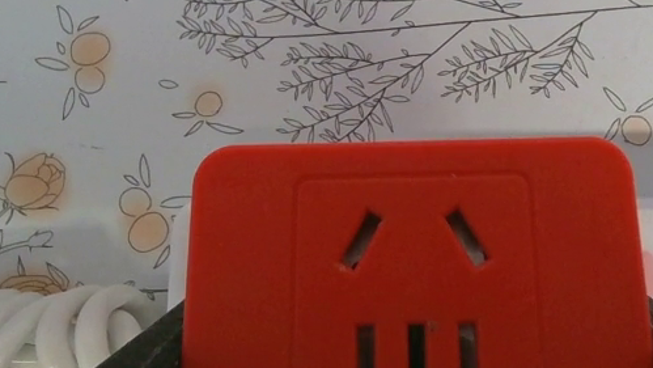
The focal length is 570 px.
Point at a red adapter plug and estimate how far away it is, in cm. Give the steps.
Position in the image: (418, 294)
Edges: (187, 282), (643, 282)
Apparent size = 643 − 187 = 456 px
Physical size ≈ 5.7 cm
Distance from the camera = focal length × physical size ÷ apparent size = 570 × 5.7 ÷ 456 = 7.1 cm
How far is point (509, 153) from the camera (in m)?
0.074
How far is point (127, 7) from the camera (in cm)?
18.0
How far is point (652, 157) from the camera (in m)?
0.171
